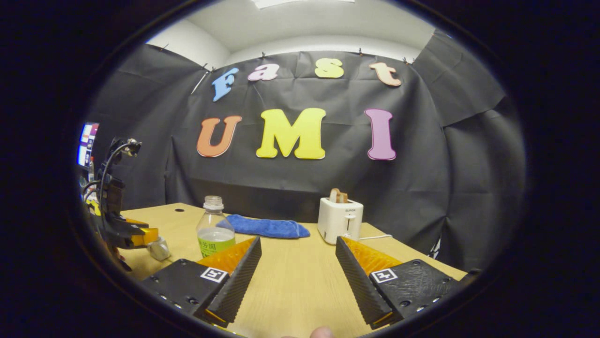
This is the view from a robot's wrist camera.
Q: Less than 3 inches from the camera: is that where the bottle at (x=214, y=227) is? Return a boolean.
A: false
Q: Distance between the bottle at (x=214, y=227) and point (x=231, y=174) please
Measure in inches.
A: 25.4 inches
Q: What distance is point (x=271, y=176) from the camera at? Measure in inches.
A: 28.6 inches
Q: Is point (x=341, y=246) nearer to the point the photo was taken from than point (x=231, y=174)? Return a boolean.
A: true
Q: Say whether point (x=375, y=160) is located less than 34 inches from the camera that shot this. Return a boolean.
A: true
Q: How far is point (x=341, y=246) to point (x=330, y=158)? Measure in inches.
A: 23.7 inches
